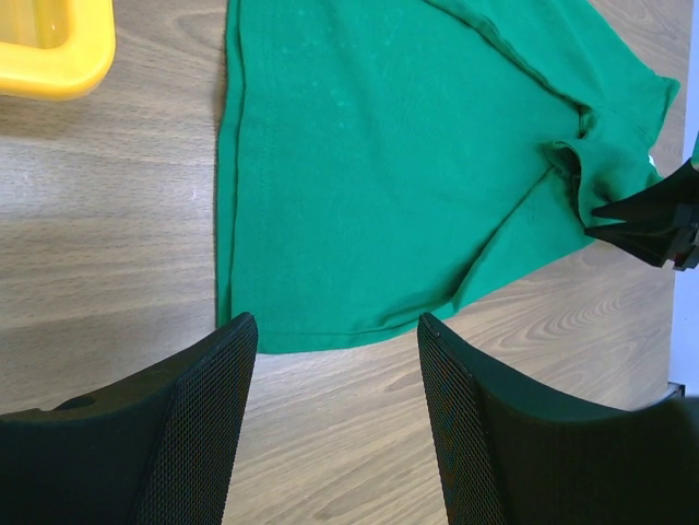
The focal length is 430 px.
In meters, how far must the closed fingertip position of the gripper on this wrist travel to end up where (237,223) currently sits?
0.10

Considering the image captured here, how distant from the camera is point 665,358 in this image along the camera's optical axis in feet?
2.44

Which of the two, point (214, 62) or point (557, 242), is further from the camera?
point (557, 242)

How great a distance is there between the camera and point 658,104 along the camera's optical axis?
576 millimetres

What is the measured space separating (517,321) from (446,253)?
130mm

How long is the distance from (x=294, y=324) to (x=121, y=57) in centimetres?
15.5

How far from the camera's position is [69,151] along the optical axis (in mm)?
175

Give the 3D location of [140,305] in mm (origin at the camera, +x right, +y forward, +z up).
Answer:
(-99, 197, -17)

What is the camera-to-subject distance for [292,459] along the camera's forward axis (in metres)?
0.26

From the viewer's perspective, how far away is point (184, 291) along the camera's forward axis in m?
0.21

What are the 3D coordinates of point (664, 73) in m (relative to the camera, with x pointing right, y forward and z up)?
(0.464, 0.630, 0.290)

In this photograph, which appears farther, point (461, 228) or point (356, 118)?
point (461, 228)

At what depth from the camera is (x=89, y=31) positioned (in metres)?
0.12

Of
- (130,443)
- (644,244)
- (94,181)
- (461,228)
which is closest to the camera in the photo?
(130,443)

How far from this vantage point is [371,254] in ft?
0.94

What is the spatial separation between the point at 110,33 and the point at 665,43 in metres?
0.77

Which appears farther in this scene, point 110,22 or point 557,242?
point 557,242

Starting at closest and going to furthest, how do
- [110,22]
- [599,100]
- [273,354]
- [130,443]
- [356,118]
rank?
[130,443], [110,22], [273,354], [356,118], [599,100]

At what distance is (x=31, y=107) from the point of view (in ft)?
0.55

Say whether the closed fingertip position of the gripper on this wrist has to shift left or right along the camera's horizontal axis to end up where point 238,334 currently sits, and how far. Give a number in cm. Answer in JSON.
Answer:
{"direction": "left", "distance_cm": 2.9}

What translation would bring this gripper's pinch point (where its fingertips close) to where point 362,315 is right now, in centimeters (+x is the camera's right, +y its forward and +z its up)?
(1.2, 13.4, -1.5)

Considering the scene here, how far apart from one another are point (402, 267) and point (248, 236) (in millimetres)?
120

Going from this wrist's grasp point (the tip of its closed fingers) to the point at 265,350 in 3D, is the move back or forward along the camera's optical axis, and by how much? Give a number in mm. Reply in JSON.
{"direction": "forward", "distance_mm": 89}

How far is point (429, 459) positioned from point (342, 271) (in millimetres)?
181

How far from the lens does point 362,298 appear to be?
0.28 metres

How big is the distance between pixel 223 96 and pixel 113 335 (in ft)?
0.41

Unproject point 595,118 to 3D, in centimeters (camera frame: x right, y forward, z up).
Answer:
(26.5, 46.1, 16.3)
